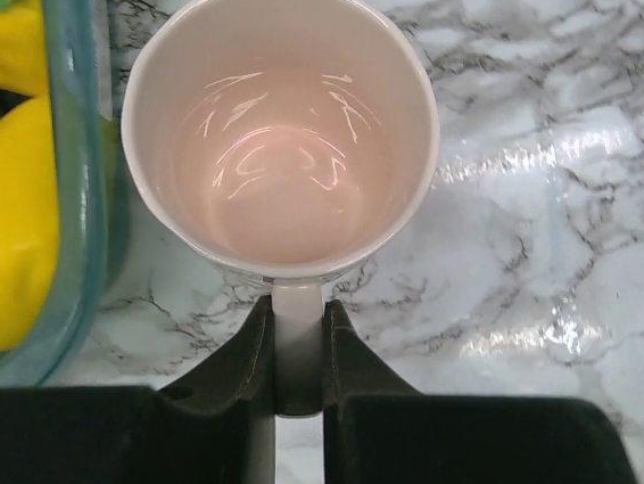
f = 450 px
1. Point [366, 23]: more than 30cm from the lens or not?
No.
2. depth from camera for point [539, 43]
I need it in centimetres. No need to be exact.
Somewhere near 22cm.
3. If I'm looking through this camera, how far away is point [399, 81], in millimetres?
About 127mm from the camera.
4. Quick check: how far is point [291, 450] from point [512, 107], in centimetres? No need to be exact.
Best guess: 21cm.
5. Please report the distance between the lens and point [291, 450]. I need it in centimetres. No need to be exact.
Somewhere near 23cm.
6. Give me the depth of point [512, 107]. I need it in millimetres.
Somewhere near 224mm.
